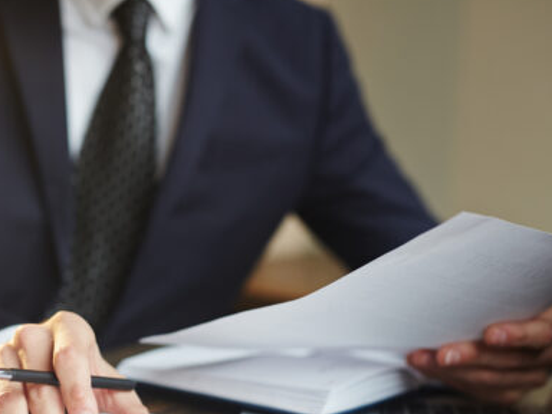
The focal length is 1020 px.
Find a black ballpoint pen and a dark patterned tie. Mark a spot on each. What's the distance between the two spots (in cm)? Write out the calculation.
Black ballpoint pen: at (55, 381), depth ≈ 84.4 cm
Dark patterned tie: at (114, 176), depth ≈ 140.4 cm
Offset in the image plane ≈ 22.6 cm
Depth offset = 140.4 - 84.4 = 56.0 cm
Straight-line distance = √(offset in the image plane² + depth offset²) = √(22.6² + 56.0²) = 60.4 cm
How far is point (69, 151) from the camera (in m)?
1.39
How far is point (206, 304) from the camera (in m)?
1.61
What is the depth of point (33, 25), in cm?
140.2
